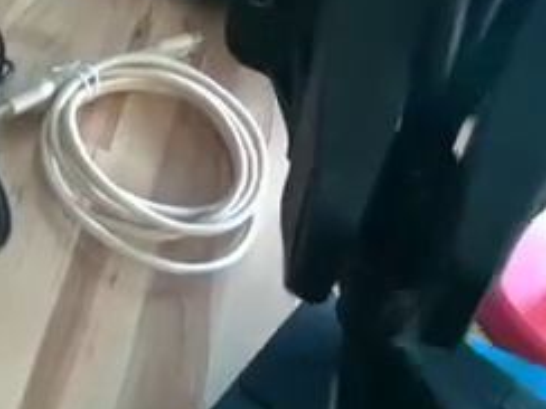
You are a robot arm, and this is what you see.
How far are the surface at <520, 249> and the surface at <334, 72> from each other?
18.5 inches
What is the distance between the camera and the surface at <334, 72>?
3.8 inches
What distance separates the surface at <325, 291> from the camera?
3.9 inches
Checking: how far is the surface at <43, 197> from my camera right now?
16.3 inches
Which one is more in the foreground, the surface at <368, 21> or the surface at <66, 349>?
The surface at <368, 21>
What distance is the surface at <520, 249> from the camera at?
20.8 inches
